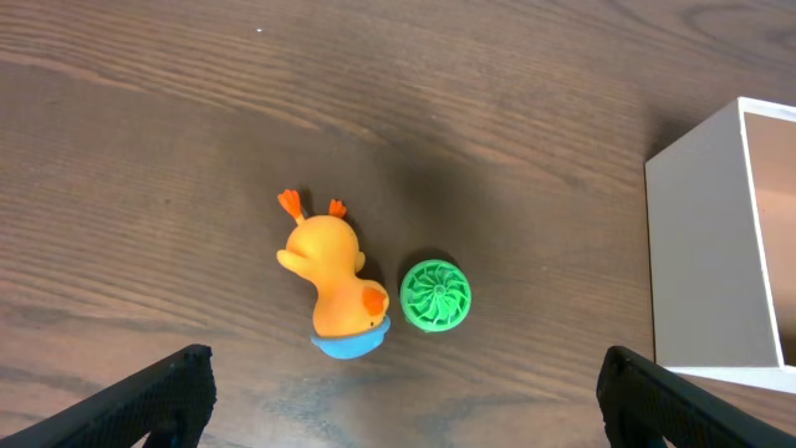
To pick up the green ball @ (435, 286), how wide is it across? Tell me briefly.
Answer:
Just about 5.0 cm.
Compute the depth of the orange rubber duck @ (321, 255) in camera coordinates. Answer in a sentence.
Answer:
That's 27.3 cm.
